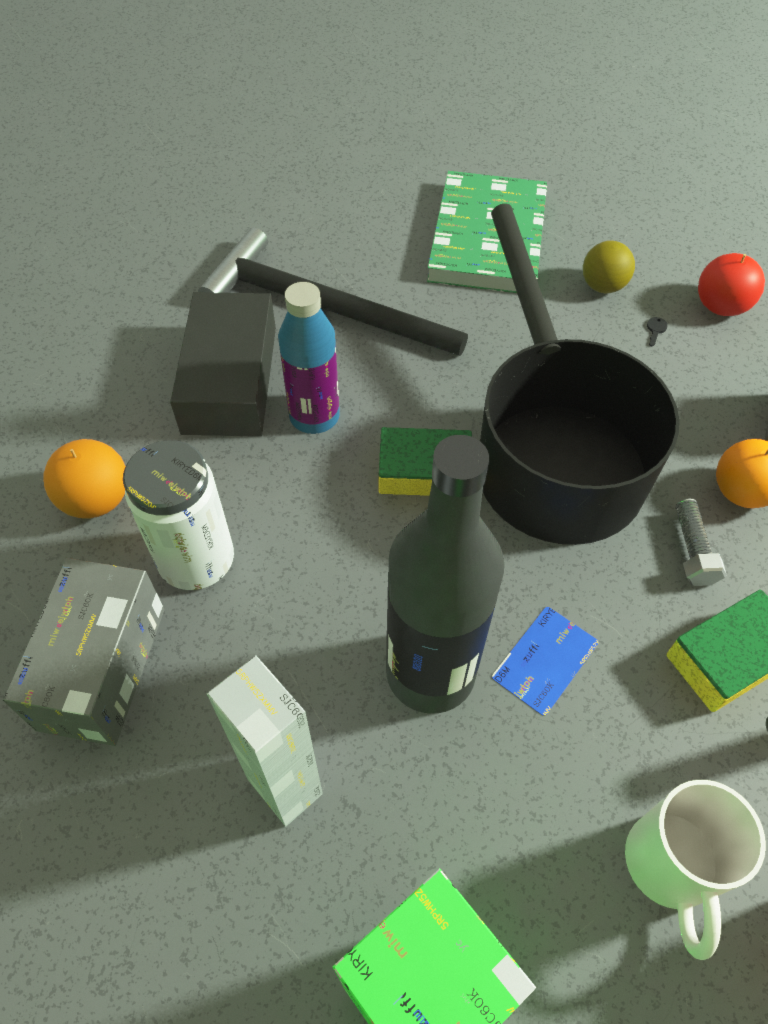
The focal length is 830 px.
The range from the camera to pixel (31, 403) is 0.86 meters.
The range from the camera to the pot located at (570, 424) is 0.84 meters.
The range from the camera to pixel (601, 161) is 1.08 meters.
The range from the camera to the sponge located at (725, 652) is 0.67 meters.
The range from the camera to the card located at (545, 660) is 0.71 meters.
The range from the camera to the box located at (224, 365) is 0.82 meters.
